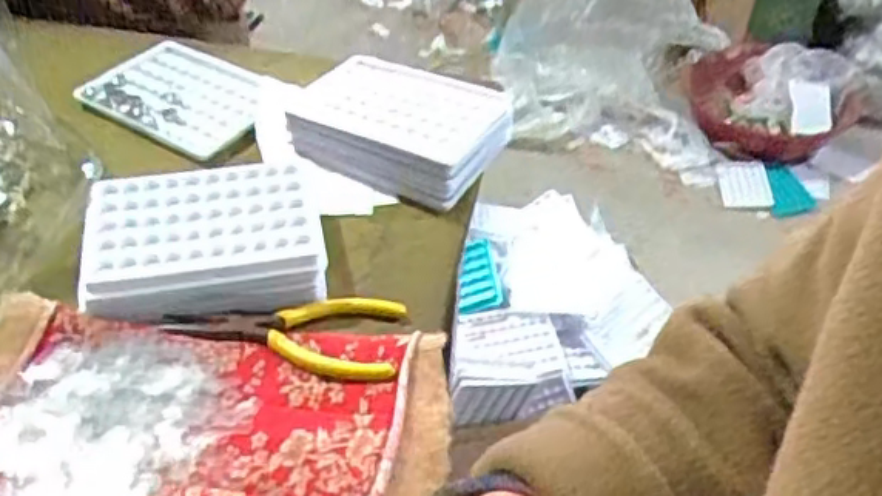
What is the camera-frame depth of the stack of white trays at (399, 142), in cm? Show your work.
Edge pixels: (289, 99), (495, 157)
Real span parallel to the image plane ≈ 14.3 cm
Span in pixels = √((495 - 289)² + (157 - 99)²) = 214 px
Focal length ≈ 870 px
Distance = focal length × real span / span in pixels = 870 × 14.3 / 214 = 58.1 cm
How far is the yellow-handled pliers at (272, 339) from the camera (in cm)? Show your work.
Edge pixels: (166, 317), (405, 317)
Real span parallel to the image plane ≈ 12.6 cm
Span in pixels = 405 - 166 = 239 px
Distance = focal length × real span / span in pixels = 870 × 12.6 / 239 = 45.9 cm
